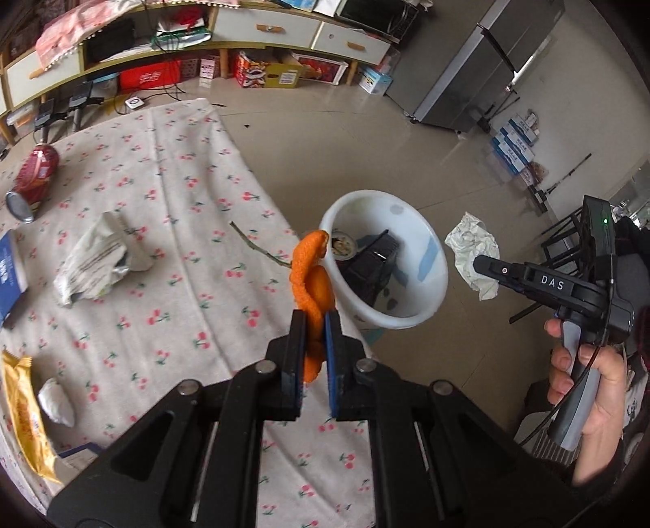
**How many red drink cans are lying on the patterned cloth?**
One

**How far into the scene is the cherry-print tablecloth at (163, 203), counting from the camera (mm)?**
Maybe 209 mm.

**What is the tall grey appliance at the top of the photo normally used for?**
Keeping food cold

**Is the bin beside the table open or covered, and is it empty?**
The bin is open at the top and has some things inside it.

